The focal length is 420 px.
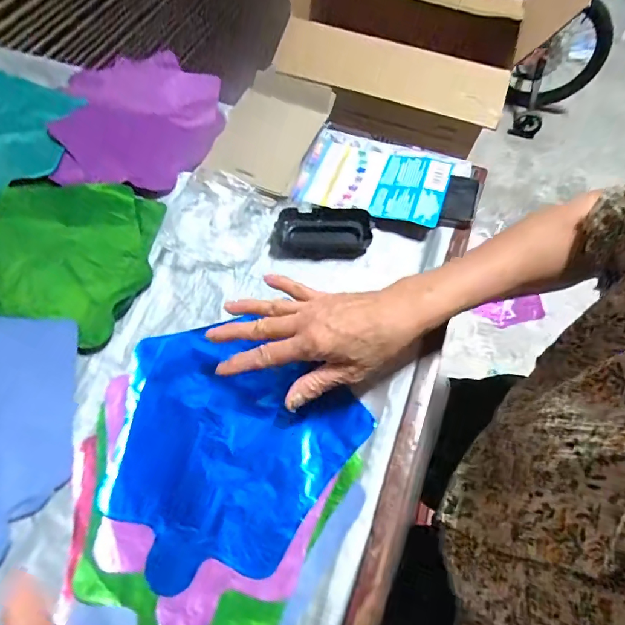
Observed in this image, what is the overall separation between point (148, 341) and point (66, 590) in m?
0.218

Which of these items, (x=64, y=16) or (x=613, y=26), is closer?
(x=64, y=16)

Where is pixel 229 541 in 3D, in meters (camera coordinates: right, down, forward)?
(-0.070, 0.192, 0.349)

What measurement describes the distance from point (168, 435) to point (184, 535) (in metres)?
0.088

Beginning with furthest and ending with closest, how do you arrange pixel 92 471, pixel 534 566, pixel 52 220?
1. pixel 52 220
2. pixel 92 471
3. pixel 534 566

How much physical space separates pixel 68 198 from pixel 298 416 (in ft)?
1.305

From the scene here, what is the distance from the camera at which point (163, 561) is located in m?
0.341

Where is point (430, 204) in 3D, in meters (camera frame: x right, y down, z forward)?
(0.141, -0.130, 0.501)

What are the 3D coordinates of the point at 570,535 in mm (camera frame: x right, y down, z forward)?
(151, 130, 243)

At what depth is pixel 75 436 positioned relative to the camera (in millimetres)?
393

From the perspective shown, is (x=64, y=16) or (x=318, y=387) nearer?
(x=318, y=387)

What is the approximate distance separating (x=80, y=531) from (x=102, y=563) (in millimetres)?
35

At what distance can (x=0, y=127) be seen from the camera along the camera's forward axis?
59.1 centimetres

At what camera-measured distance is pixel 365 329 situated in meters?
0.340

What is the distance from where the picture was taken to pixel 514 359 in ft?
3.888

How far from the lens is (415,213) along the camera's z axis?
49.2 cm

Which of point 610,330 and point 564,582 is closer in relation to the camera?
point 564,582

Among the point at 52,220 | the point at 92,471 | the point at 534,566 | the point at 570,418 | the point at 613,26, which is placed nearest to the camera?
the point at 534,566

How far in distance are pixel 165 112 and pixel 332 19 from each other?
81.5 cm

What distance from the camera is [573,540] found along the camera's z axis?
9.44 inches

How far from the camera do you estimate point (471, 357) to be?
121.8 centimetres

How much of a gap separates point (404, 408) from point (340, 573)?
0.146 meters

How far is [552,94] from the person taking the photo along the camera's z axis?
6.053 feet
